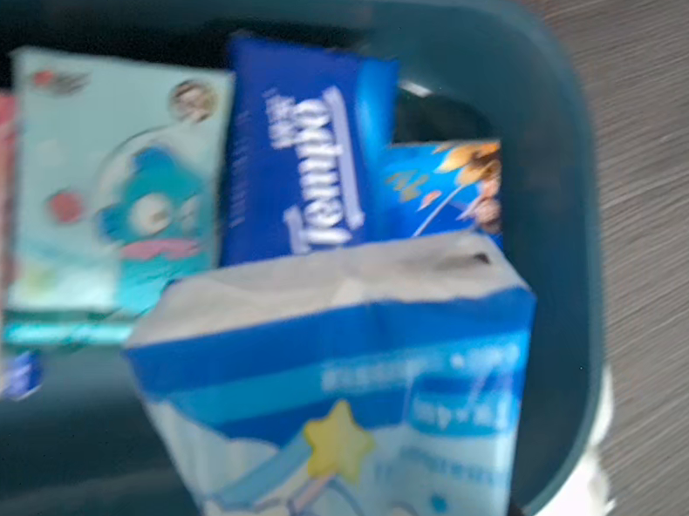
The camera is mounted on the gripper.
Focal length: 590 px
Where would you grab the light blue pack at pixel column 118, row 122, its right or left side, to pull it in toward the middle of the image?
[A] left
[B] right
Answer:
[B] right
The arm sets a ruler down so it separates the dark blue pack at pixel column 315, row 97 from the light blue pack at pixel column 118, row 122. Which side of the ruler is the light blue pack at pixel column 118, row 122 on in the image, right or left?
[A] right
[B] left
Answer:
[B] left
